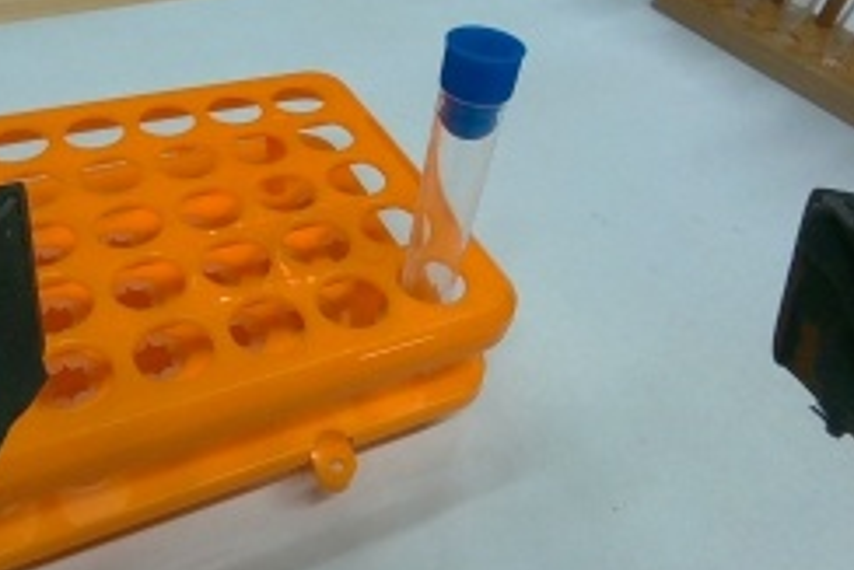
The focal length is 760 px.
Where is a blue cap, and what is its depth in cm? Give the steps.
Location: (481, 50)
Opposite edges: (466, 138), (488, 28)
Size in the image = sqrt((488 - 466)^2 + (138 - 28)^2) = 112 px
Physical size: about 2.3 cm
Depth = focal length * physical size / size in the image = 760 * 2.3 / 112 = 15.6 cm
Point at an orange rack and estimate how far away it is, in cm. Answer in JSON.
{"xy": [250, 354], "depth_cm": 17.3}
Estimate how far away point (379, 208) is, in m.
0.220
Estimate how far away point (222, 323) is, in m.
0.179
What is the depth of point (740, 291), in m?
0.276
